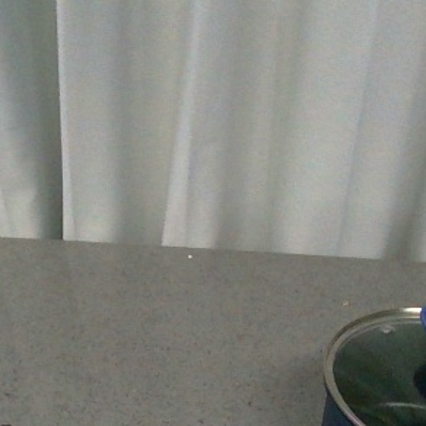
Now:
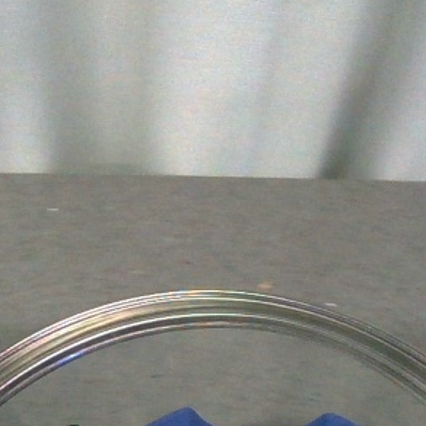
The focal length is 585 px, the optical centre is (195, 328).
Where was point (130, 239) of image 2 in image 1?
[262, 281]
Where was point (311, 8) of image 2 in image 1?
[372, 155]
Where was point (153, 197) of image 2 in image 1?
[276, 264]
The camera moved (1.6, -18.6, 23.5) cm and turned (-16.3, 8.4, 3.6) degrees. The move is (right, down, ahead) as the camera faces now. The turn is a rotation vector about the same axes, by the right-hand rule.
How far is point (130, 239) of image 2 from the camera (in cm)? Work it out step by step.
Same point in image 1: (262, 281)
Lens distortion: small
Corrected for the turn = (262, 281) rotated by (16.3, -8.4, -3.6) degrees = (168, 104)
Parallax in y = 104 − 239 = -135 px
Pixels from centre = 104 − 328 = -224 px
Depth = (focal length × move down − pixels from centre × move ahead) / parallax = (585 × (-18.6) − (-224) × 23.5) / (-135) = (-10881 − (-5264)) / (-135) = -5617 / (-135) = 41.6 cm
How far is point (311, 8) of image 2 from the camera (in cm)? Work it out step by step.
Same point in image 1: (372, 155)
Lens distortion: too large to triangulate
Estimated depth ≈ 36.3 cm
